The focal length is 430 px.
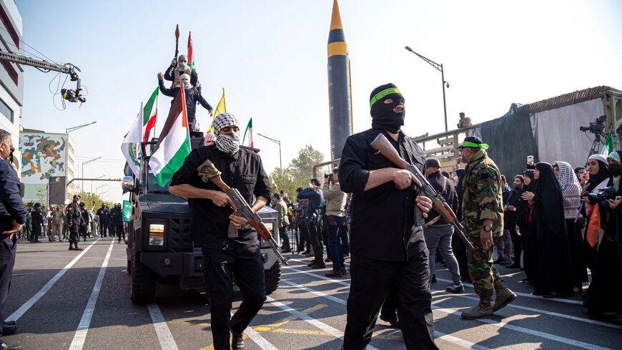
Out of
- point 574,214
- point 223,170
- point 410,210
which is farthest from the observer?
point 574,214

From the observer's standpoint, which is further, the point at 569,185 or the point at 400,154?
the point at 569,185

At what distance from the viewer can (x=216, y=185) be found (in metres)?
3.51

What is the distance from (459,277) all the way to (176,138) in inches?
205

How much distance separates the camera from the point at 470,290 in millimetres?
6871

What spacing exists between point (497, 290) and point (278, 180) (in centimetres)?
6312

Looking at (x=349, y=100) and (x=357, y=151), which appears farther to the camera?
(x=349, y=100)

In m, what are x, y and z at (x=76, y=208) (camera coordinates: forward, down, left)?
(17.06, 1.34, 9.34)

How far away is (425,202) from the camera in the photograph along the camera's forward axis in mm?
2738

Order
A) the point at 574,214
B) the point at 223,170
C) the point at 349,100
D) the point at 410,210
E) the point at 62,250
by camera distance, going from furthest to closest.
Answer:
1. the point at 349,100
2. the point at 62,250
3. the point at 574,214
4. the point at 223,170
5. the point at 410,210

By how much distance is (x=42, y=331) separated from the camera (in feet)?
15.8

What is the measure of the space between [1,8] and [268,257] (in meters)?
44.4

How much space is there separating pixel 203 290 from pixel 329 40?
2236 cm

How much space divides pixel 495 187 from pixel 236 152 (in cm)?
304

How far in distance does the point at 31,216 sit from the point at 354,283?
26435mm

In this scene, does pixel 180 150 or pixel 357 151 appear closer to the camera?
pixel 357 151

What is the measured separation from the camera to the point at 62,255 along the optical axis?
1430cm

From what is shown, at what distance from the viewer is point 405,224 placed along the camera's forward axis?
8.92ft

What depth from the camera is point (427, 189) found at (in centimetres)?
296

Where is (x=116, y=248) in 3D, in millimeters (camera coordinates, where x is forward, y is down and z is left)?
(17750, 3017, 8060)

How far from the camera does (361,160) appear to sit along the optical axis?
9.32ft

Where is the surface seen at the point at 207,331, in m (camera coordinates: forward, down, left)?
(4.71, 1.71, 1.13)

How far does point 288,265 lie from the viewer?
10867mm
